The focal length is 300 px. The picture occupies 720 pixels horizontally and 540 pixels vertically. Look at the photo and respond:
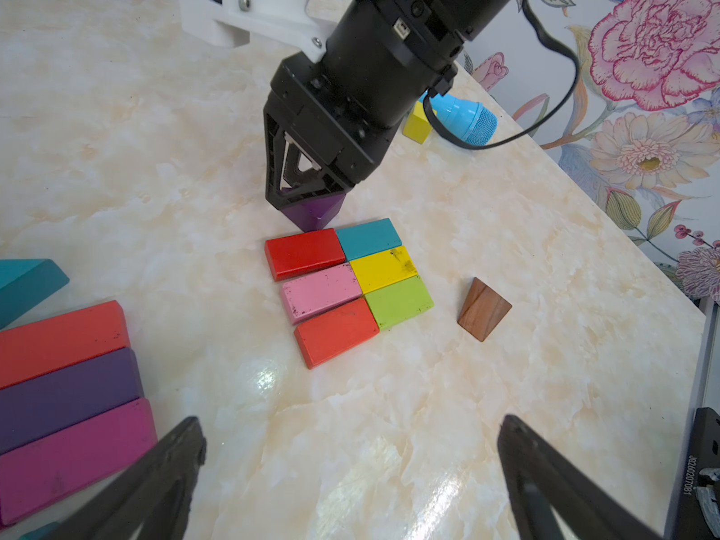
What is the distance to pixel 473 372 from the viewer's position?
270 millimetres

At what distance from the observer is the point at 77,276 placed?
196 mm

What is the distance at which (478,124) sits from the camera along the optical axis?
38.0 cm

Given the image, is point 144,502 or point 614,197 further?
point 614,197

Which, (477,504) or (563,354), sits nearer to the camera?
(477,504)

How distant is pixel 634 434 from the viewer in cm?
30.3

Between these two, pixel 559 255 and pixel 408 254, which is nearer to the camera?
pixel 408 254

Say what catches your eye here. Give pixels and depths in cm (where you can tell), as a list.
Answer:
- light-blue tube (464, 118): 37.8 cm
- purple wedge (315, 217)
- yellow block (416, 124): 36.7 cm
- brown wedge (484, 309): 28.1 cm

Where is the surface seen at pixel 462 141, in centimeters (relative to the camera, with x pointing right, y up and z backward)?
(13.5, 15.9, -39.8)

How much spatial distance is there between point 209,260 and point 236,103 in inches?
6.86

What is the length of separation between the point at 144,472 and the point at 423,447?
20.0 cm

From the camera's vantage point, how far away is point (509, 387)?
0.907 ft

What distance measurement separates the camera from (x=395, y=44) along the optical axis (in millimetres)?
132

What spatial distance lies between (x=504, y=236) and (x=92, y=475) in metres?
0.397

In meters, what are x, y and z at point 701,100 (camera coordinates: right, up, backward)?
(0.436, 0.203, -0.392)

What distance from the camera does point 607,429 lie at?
294 millimetres

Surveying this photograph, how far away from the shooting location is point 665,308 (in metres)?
0.415

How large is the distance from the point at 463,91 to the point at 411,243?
12.56 inches
